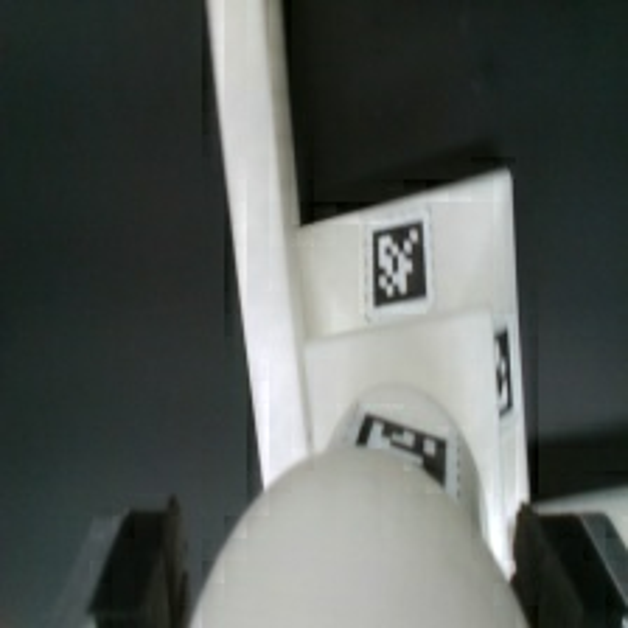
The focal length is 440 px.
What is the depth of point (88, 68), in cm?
20.4
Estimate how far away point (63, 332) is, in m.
0.224
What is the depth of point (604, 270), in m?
0.177
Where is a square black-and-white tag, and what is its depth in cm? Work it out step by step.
Position in the image: (399, 250)
Edges: (368, 264), (430, 264)
Apparent span = 430 − 368 = 62 px
Actual span ≈ 2.3 cm
Depth = focal length × actual span ÷ apparent span = 440 × 2.3 ÷ 62 = 16.3 cm
